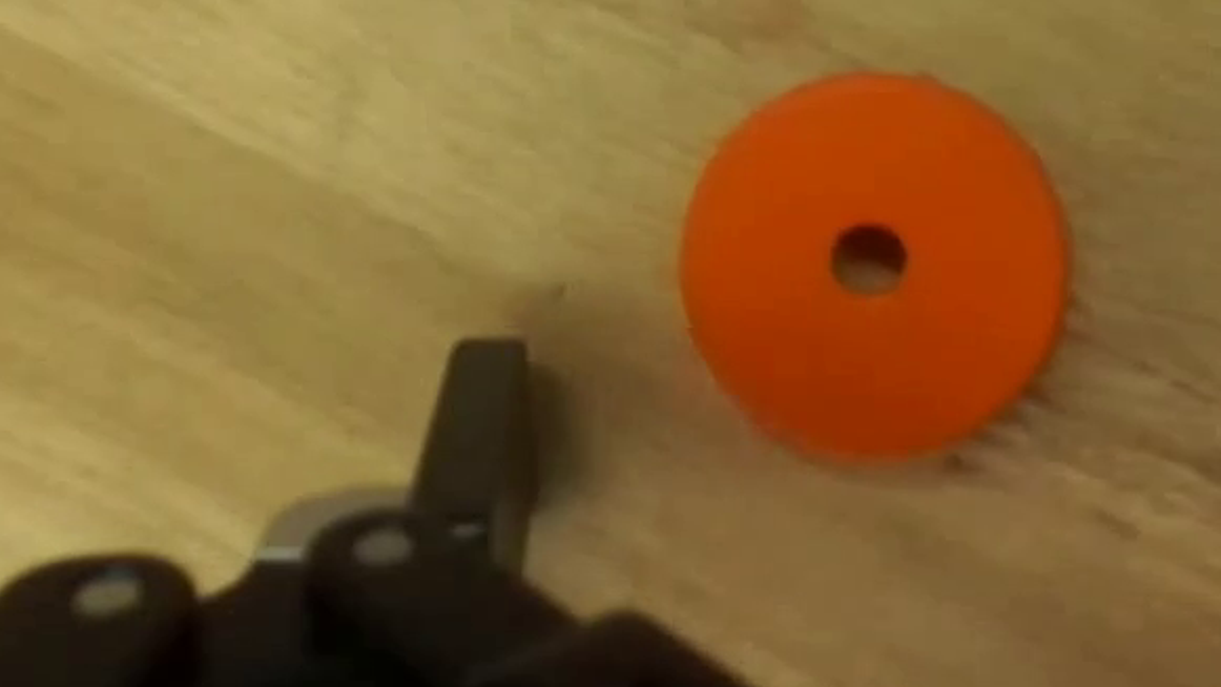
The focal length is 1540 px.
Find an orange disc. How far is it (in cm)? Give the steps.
Pixel: (877, 234)
Opposite edges: (681, 267), (1068, 267)
Size in the image = 1068 − 681 = 387 px
True size ≈ 3.7 cm
Distance = focal length × true size / size in the image = 1540 × 3.7 / 387 = 14.7 cm
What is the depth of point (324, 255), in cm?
16.2
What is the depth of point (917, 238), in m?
0.146
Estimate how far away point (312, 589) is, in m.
0.111
